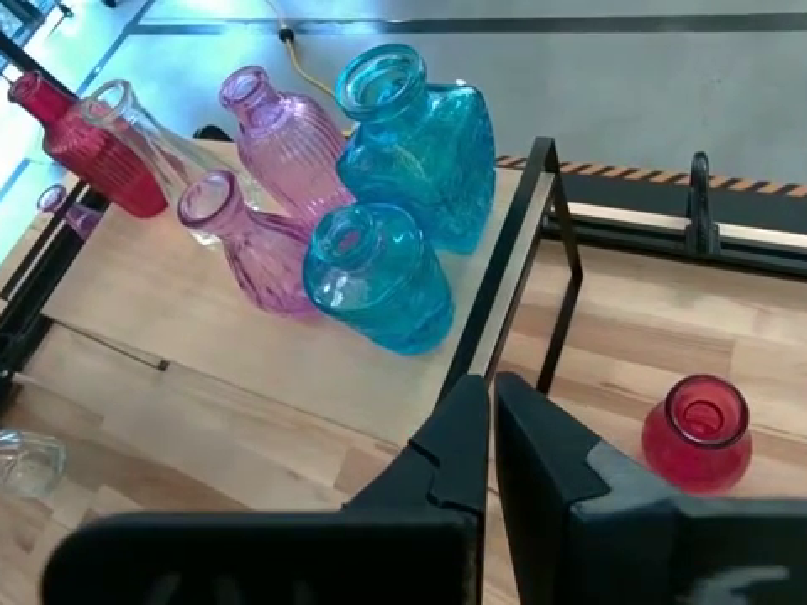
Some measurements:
If the gripper must avoid moving toward the red vase near 83,148, should it shift right or left in the camera image?

right

Drawing a vertical line through the pink vase near 288,133, how many of the red vase near 83,148 and the pink vase near 288,133 lie strictly to its right in the picture: none or one?

none

If the arm carries something sideways from the blue vase near 419,152 to the pink vase near 288,133, which direction does it move across the picture, left or right?

left

If an ultrasonic sensor beside the lens pinged both, which echo would return last: the red vase near 83,148 or the blue vase near 419,152?

the red vase

